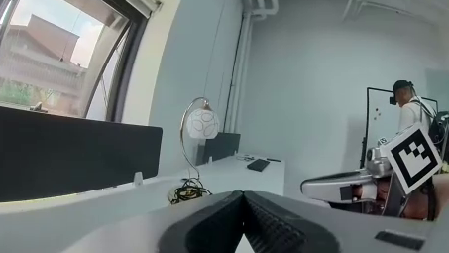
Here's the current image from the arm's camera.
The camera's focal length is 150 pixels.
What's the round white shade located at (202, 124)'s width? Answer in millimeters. About 120 mm.
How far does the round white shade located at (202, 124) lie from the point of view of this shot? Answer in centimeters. About 53.4 cm.
